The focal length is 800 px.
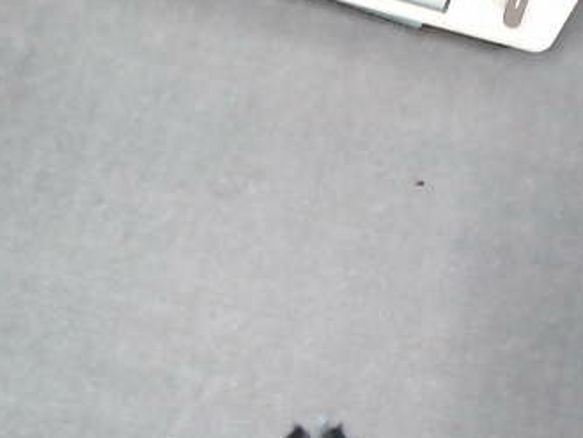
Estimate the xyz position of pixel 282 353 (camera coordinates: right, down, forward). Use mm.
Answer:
(-5, 71, 417)

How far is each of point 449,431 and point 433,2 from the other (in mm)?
242

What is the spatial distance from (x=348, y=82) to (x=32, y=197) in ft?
0.634

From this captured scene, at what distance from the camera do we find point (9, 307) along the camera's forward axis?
0.414 m

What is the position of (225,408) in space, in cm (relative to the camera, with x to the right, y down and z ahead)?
(-3.4, 9.7, 40.3)

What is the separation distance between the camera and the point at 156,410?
0.399m

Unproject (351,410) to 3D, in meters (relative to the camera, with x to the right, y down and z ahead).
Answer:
(0.031, 0.100, 0.408)

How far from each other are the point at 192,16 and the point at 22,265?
0.181 m

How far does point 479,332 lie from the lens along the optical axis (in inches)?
16.99

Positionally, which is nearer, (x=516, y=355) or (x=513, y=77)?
(x=516, y=355)

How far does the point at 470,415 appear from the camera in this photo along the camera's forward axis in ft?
1.352

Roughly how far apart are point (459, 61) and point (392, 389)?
21.3cm

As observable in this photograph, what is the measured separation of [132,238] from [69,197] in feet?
0.134

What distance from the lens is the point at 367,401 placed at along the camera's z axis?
0.411 metres

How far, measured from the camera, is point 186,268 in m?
0.431

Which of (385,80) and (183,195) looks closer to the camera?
(183,195)

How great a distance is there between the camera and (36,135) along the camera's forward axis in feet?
1.487

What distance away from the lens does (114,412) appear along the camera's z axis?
397mm

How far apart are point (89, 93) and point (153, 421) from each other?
0.629 feet

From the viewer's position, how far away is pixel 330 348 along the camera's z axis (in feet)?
1.380

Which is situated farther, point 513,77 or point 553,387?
point 513,77
